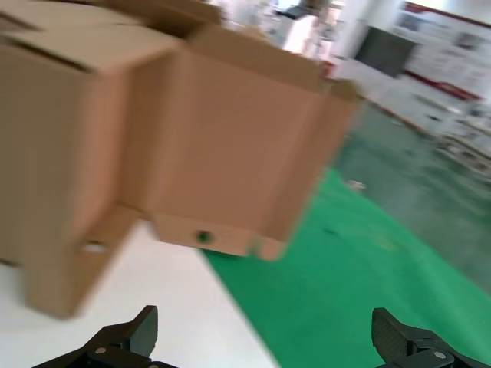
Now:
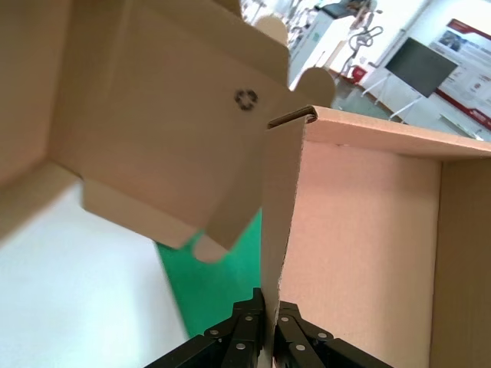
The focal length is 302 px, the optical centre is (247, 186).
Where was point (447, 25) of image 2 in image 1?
[402, 9]
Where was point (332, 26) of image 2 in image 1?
[295, 27]
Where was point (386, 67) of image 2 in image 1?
[353, 57]
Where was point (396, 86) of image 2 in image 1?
[367, 74]
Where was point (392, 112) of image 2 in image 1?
[367, 98]
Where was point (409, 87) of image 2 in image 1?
[379, 72]
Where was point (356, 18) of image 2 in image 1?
[315, 16]
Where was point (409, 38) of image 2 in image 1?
[370, 27]
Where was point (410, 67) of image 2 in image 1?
[375, 54]
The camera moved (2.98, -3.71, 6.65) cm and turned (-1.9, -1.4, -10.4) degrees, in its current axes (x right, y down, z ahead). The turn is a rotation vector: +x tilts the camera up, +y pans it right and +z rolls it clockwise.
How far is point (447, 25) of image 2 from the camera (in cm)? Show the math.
Match in image 1: (402, 9)
Lens distortion: small
Without the rotation = (402, 9) rotated by (1.9, 1.4, 10.4) degrees = (446, 26)
Disparity in x = 446 - 447 = -1 px, too small to triangulate
Depth by eye: about 551.3 cm
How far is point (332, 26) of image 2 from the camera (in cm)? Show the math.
Match in image 1: (295, 27)
Lens distortion: small
Without the rotation = (295, 27) rotated by (1.9, 1.4, 10.4) degrees = (333, 25)
Disparity in x = 333 - 332 = 1 px, too small to triangulate
Depth by eye: about 267.6 cm
